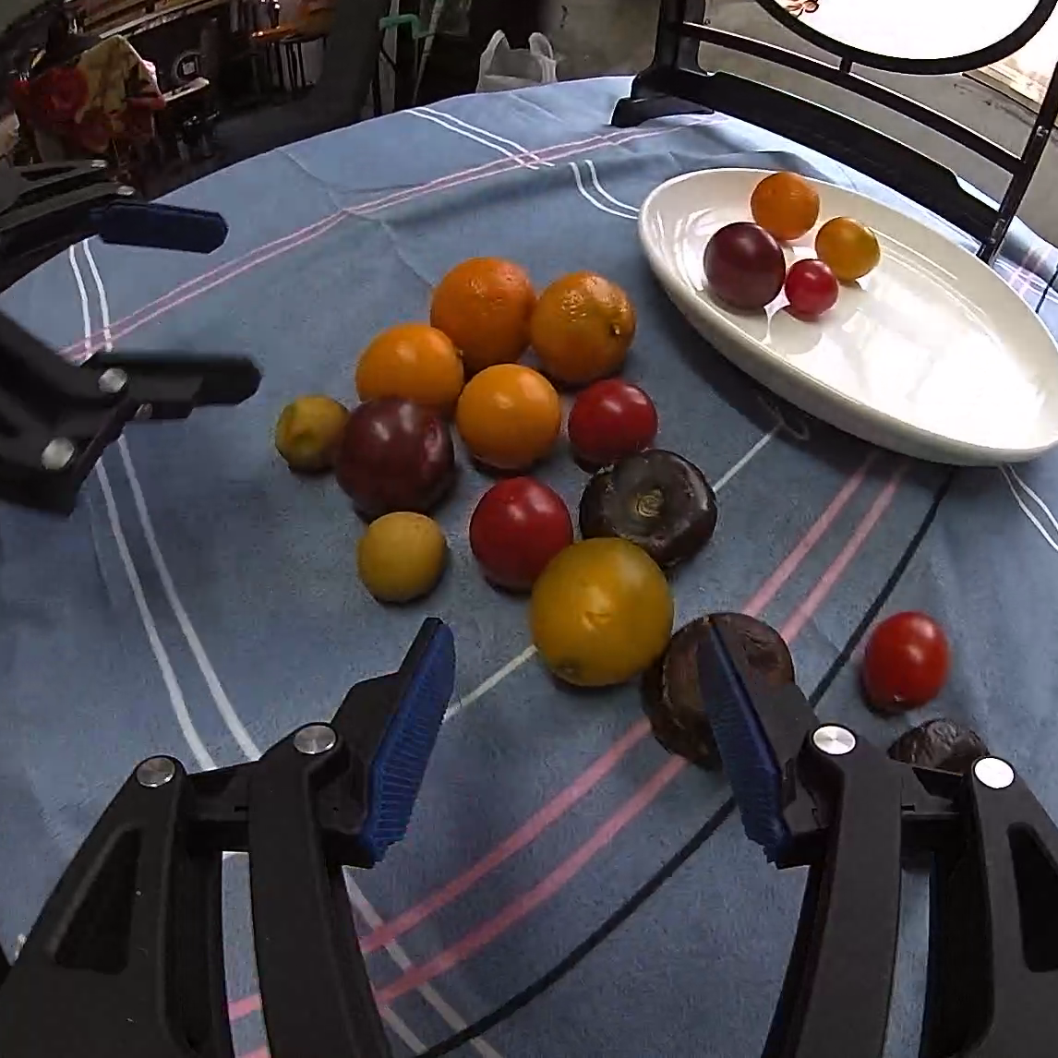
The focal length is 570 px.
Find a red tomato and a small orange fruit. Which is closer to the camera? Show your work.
Red tomato: pixel (522, 522), depth ≈ 15.3 cm
Small orange fruit: pixel (583, 322), depth ≈ 20.3 cm
Compare the depths: 15.3 < 20.3
Closer to the camera: red tomato
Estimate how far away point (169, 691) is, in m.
0.13
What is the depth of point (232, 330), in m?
0.23
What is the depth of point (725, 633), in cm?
11.0
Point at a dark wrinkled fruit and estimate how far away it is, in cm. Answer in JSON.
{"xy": [670, 685], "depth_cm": 13.9}
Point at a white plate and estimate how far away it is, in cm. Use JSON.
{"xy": [927, 359], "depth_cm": 25.4}
